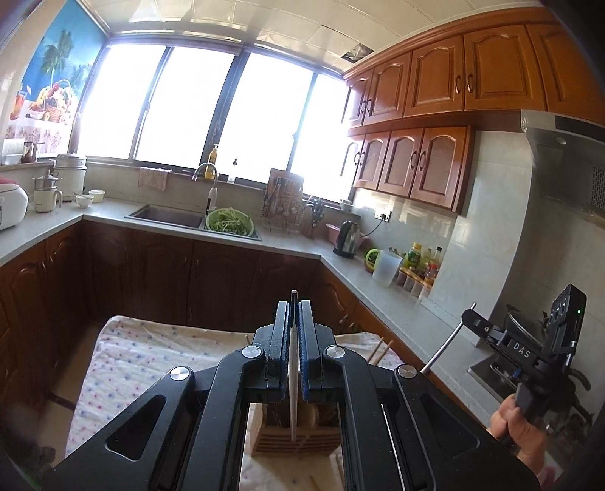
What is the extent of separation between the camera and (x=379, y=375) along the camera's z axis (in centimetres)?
7.0

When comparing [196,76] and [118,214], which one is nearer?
[118,214]

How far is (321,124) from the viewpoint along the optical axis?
6.106 ft

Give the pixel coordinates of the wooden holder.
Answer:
(299, 440)

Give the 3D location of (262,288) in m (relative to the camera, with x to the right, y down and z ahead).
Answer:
(-0.167, 0.238, 1.342)

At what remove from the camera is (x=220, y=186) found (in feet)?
5.250

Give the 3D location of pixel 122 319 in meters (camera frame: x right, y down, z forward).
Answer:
(-0.412, 0.175, 0.442)

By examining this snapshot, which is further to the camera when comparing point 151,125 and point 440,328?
point 151,125

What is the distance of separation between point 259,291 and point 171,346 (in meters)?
0.898

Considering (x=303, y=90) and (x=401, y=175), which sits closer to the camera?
(x=401, y=175)

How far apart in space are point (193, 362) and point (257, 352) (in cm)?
45.9

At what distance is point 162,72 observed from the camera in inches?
51.98

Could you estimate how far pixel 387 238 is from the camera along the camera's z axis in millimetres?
1614

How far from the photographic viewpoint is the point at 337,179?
1.906m

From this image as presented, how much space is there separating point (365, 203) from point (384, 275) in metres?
1.010

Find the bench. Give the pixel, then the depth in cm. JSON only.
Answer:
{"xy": [144, 351], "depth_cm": 40.1}

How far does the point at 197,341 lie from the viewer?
1.607 ft

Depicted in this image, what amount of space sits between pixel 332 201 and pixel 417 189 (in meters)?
1.033

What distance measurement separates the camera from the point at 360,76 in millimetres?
1447
